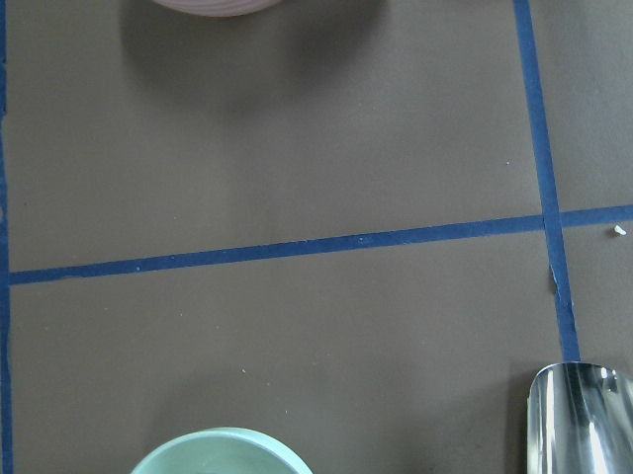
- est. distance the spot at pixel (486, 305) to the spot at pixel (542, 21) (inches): 7.6
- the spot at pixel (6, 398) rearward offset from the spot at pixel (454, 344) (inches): 1.9
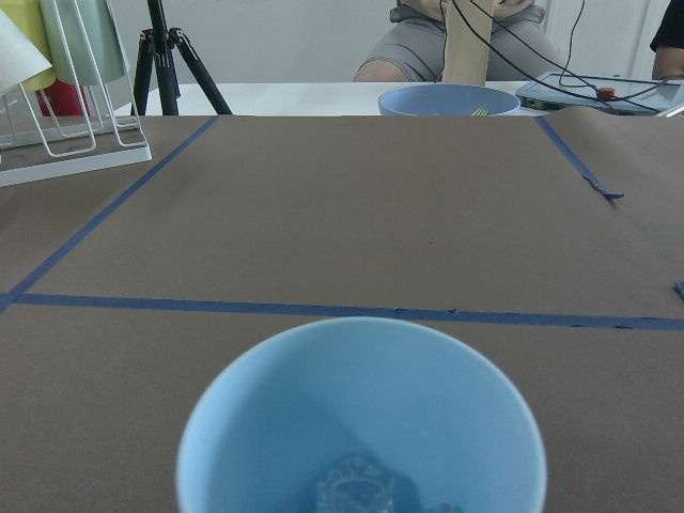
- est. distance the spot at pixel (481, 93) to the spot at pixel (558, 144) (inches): 11.2
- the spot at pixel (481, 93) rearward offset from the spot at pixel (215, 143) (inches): 8.4
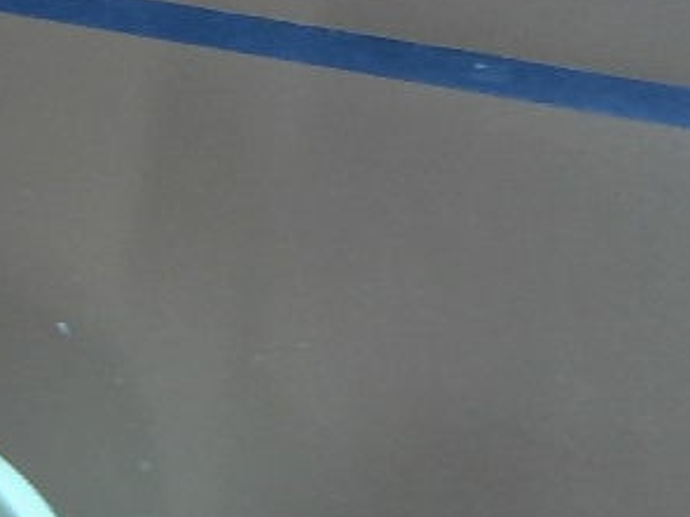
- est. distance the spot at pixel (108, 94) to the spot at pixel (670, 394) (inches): 6.2
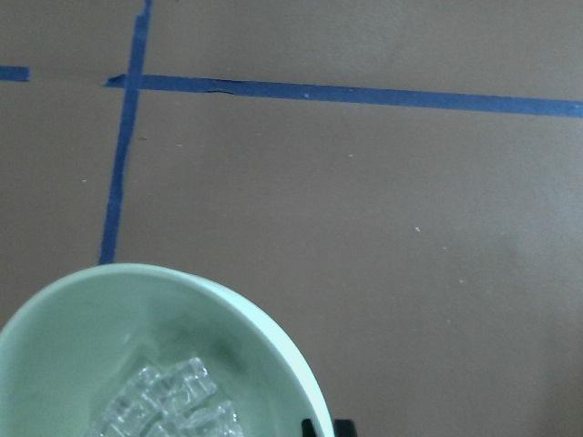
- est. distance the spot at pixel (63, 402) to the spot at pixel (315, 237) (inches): 6.1
